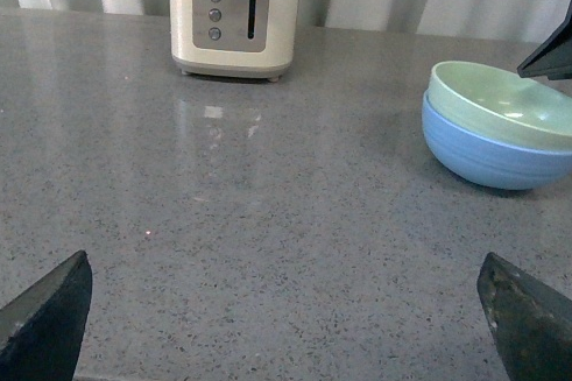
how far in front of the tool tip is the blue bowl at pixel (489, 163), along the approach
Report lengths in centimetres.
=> 23.4 centimetres
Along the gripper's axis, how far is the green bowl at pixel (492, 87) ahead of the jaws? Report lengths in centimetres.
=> 33.7 centimetres
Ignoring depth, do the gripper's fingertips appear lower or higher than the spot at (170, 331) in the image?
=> higher
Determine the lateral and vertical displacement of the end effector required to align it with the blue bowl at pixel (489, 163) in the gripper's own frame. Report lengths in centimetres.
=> right by 18.6 centimetres / down by 10.4 centimetres
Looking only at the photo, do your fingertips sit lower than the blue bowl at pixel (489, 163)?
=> yes
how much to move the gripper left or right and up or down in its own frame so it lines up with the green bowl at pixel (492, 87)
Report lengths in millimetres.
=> right by 231 millimetres / down by 80 millimetres
